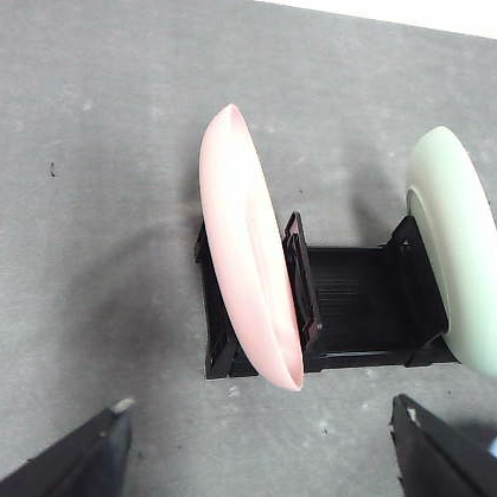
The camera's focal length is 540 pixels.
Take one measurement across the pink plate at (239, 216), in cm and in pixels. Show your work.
Actual span ≈ 16.6 cm
Opposite edges: (218, 113), (273, 384)
Span in the image = √((273 − 218)² + (384 − 113)²) = 277 px
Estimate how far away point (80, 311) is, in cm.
42.6
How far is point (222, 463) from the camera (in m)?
0.400
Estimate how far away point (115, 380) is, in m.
0.408
